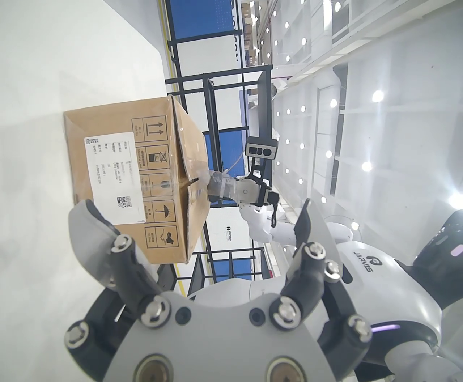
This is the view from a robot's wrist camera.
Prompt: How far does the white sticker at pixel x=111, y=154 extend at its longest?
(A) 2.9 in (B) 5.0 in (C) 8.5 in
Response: (B) 5.0 in

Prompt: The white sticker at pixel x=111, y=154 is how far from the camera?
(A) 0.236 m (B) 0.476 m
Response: (A) 0.236 m

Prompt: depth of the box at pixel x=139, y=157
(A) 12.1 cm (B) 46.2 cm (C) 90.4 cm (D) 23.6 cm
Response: (D) 23.6 cm

